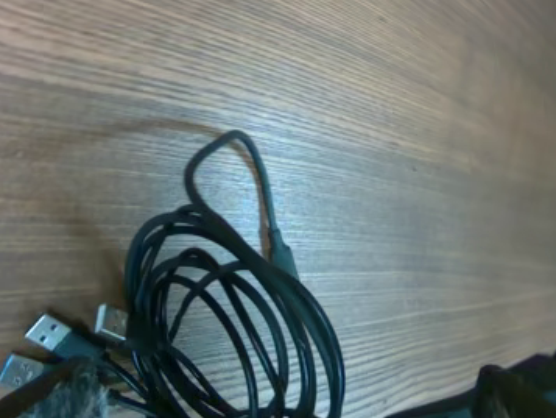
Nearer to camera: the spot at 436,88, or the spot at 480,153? the spot at 436,88
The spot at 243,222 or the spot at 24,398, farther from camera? the spot at 243,222
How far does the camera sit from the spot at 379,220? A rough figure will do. 341 millimetres
